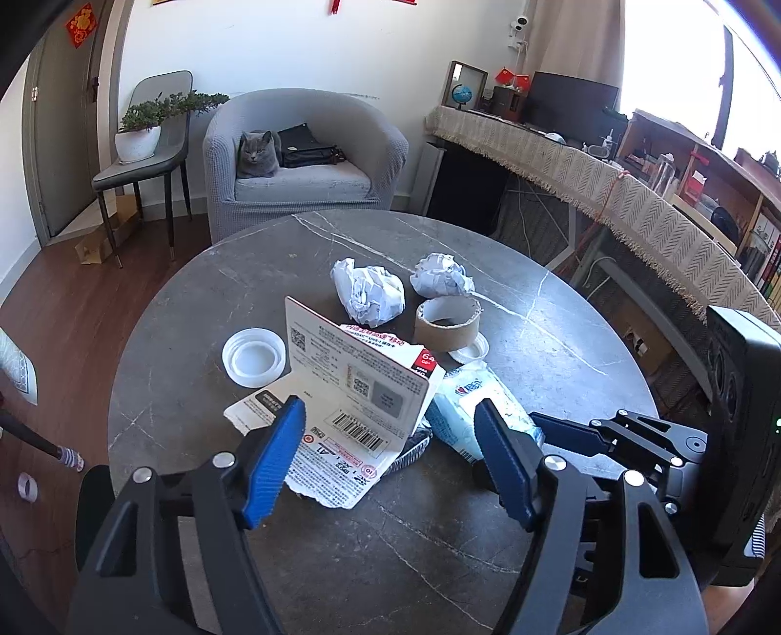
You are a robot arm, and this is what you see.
width check, the brown tape roll vs 0.9 inches: is it wider
Format: JSON
Answer:
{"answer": true}
Tell me: the small white cap @ (476, 351) or the grey cat, which is nearer the camera? Format: JSON
Answer:
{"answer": "small white cap"}
